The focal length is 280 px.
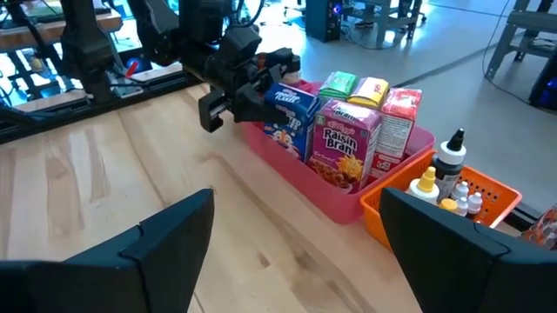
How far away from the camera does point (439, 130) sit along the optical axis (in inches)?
77.84

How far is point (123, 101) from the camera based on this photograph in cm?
64.3

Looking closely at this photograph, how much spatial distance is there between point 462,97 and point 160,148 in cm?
254.8

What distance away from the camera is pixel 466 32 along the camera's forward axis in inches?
136.92

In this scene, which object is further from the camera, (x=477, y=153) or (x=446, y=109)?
(x=446, y=109)

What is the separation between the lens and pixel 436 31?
3.56m

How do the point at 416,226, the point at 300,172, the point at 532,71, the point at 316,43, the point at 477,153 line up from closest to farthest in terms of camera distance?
the point at 416,226
the point at 300,172
the point at 477,153
the point at 532,71
the point at 316,43

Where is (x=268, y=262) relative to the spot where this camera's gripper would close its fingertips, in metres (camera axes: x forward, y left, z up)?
(0.222, 0.020, -0.108)

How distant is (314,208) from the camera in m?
0.39

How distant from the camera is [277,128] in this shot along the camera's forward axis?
414 mm

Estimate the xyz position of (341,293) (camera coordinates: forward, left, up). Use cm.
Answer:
(29.9, -6.9, -14.7)

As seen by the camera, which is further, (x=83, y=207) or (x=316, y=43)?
(x=316, y=43)

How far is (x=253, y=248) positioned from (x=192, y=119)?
34.1cm

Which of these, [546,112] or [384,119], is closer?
[384,119]

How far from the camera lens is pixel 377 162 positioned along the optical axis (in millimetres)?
393

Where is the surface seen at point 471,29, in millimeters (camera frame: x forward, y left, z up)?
(3517, -2445, 1564)

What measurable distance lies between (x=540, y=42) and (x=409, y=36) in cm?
127.9

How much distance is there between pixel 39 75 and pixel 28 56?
15.3 centimetres

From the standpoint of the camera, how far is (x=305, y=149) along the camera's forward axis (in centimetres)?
39.9

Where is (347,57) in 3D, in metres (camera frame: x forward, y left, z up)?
(3.027, -0.762, 1.036)

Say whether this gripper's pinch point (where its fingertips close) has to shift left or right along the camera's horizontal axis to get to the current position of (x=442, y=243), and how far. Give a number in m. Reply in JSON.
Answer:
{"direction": "right", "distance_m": 0.033}

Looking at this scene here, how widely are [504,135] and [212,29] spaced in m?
2.23

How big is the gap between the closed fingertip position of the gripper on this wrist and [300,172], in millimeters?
273

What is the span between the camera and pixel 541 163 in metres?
1.68

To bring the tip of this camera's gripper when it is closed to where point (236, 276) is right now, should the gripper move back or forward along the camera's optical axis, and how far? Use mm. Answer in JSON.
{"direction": "forward", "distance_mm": 210}

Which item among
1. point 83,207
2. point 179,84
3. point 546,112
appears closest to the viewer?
point 83,207

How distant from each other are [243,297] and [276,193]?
0.508 ft
